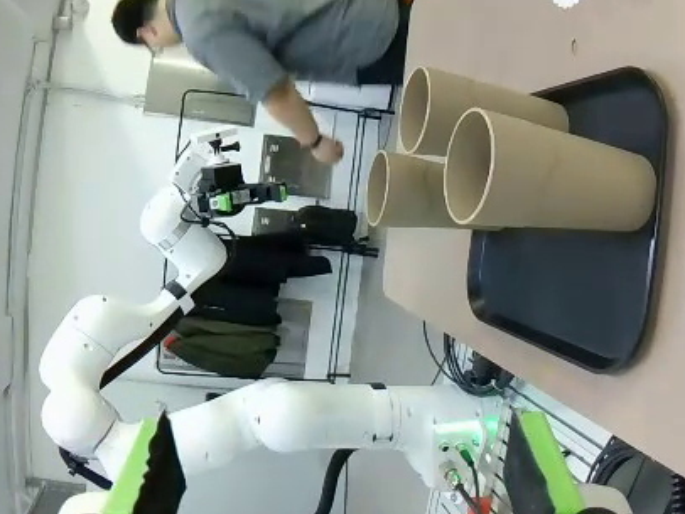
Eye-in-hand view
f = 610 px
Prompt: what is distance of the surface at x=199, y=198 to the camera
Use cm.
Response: 99 cm

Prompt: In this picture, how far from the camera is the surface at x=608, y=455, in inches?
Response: 25 in

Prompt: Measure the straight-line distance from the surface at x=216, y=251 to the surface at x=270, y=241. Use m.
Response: 3.04 m

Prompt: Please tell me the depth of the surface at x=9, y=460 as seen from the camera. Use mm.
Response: 3728 mm

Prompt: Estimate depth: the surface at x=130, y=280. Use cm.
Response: 425 cm

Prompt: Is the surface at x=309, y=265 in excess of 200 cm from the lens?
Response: yes

